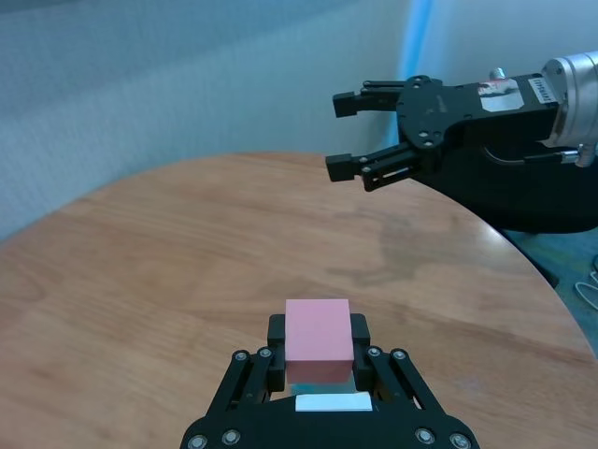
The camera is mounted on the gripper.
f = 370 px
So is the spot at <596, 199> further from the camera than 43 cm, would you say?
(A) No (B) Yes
(B)

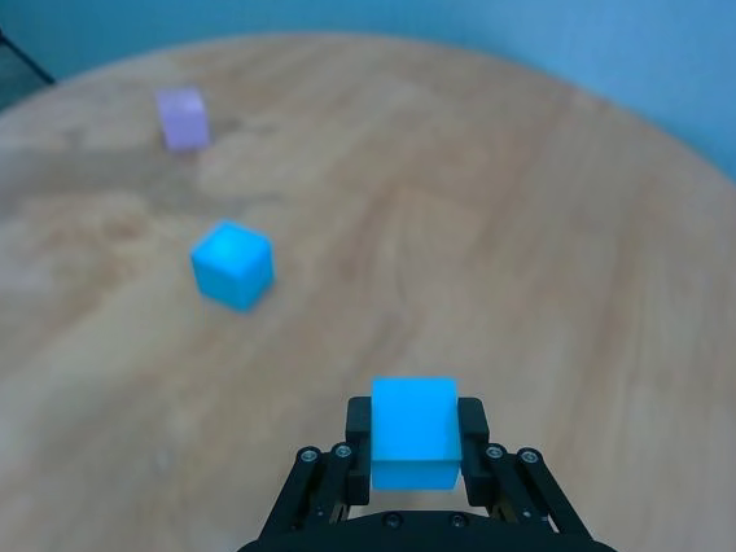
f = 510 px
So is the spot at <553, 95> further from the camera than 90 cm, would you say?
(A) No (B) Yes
(A)

